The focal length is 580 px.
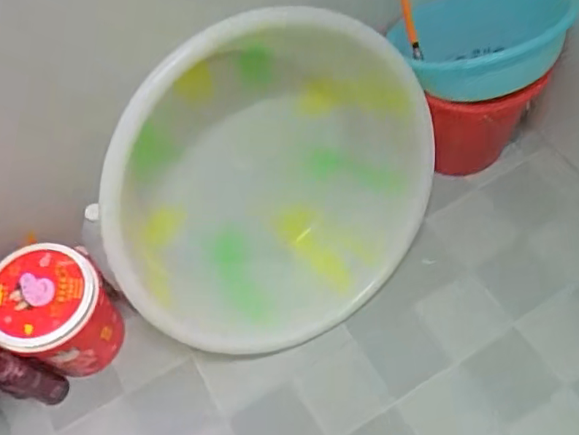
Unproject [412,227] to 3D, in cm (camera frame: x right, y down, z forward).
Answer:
(26.8, 2.1, 125.2)

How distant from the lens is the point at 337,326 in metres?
1.20

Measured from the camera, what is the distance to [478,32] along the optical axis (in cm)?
118.4

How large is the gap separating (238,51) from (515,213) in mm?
759

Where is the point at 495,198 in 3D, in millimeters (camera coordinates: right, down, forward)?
(479, -44, 1338)

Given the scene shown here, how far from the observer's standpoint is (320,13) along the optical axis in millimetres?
873

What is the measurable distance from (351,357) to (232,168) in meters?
0.45

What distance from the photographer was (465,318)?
1.20m

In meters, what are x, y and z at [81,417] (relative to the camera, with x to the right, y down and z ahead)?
(-0.420, 0.404, 1.186)

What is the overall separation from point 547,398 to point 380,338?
346 mm

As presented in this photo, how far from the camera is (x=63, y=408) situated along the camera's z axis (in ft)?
3.94

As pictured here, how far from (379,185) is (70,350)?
2.261 ft

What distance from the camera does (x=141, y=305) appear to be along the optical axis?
102.4cm

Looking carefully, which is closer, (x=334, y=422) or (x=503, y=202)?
(x=334, y=422)

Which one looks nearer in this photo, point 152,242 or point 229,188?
point 152,242

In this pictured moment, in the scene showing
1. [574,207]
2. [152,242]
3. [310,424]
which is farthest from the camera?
[574,207]

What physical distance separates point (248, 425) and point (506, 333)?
0.56m

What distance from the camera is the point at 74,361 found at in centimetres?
113.8

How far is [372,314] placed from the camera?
3.989 feet

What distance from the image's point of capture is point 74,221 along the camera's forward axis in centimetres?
117.9

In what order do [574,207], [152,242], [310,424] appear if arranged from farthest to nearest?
[574,207], [310,424], [152,242]

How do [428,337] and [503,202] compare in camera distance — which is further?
[503,202]

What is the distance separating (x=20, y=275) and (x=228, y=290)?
14.94 inches
